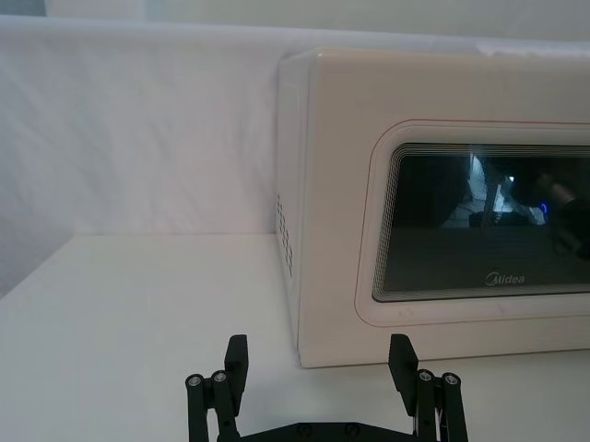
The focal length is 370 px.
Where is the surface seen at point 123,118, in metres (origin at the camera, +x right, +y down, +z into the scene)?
(-0.240, -0.141, 0.497)

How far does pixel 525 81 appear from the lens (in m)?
0.224

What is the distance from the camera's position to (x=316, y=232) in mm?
254

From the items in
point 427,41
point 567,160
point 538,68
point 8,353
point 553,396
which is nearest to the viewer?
point 538,68

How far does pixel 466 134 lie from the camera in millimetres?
236

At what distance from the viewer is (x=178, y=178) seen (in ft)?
1.768

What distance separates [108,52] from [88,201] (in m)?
0.214

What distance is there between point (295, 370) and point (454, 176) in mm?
206

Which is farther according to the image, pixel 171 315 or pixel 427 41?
pixel 427 41

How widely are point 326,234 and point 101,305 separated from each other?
0.286 metres

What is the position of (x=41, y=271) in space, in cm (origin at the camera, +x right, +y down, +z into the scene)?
(-32.6, 6.3, 45.8)

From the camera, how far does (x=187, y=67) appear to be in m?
0.477

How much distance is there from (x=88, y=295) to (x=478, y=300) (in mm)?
405

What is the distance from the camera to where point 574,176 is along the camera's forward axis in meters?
0.264

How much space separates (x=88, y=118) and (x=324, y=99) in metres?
0.414

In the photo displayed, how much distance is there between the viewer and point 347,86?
214mm

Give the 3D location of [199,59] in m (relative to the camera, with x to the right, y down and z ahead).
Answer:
(-0.129, -0.212, 0.474)

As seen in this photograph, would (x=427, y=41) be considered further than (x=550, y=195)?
Yes

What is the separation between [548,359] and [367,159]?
26.1 cm

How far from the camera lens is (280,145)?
448 millimetres

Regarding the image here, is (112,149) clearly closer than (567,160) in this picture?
No

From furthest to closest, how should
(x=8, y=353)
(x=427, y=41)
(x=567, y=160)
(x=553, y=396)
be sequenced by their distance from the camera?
(x=427, y=41)
(x=8, y=353)
(x=553, y=396)
(x=567, y=160)

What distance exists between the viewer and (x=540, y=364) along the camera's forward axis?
321mm
